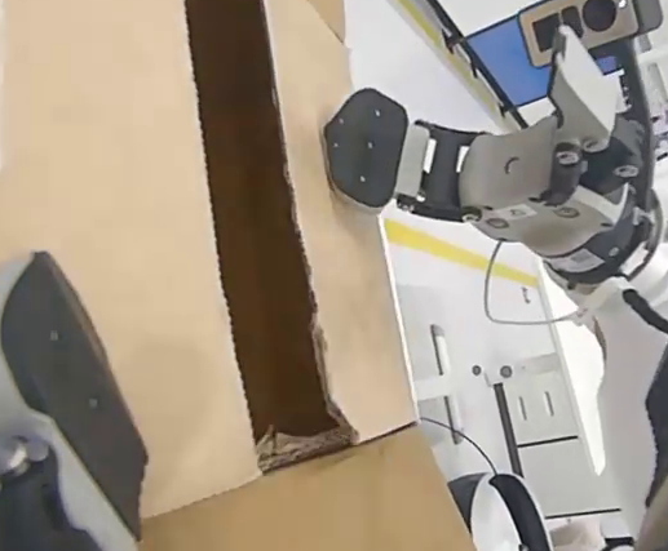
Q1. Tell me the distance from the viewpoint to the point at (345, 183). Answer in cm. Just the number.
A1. 29.4

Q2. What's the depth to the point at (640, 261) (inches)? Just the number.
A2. 12.4

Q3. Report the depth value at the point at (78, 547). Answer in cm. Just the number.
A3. 7.3

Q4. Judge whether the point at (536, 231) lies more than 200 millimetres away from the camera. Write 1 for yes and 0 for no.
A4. 1

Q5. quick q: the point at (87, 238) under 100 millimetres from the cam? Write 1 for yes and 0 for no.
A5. 0

